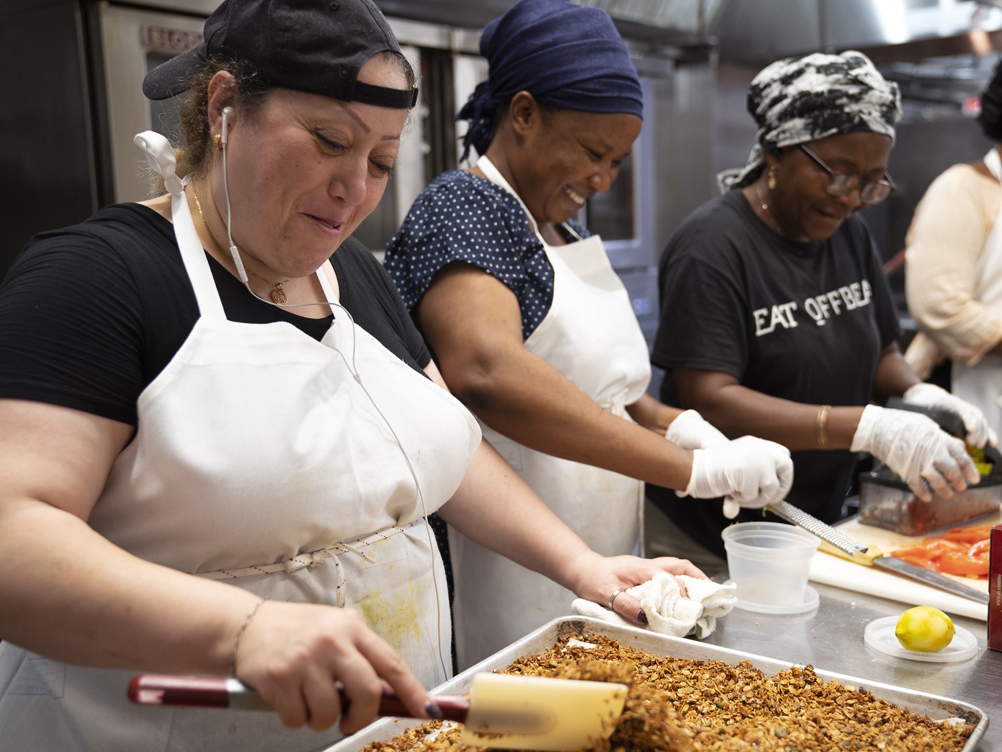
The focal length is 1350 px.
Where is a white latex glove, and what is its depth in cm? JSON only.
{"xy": [915, 450], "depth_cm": 180.2}
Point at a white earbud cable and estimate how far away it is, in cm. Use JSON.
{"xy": [356, 376], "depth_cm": 129.9}
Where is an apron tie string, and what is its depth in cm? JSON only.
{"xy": [310, 558], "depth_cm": 124.6}
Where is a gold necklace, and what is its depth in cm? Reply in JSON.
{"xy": [277, 285], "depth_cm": 130.2}
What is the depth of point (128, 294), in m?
1.155
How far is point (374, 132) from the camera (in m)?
1.222
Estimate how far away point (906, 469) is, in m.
1.811
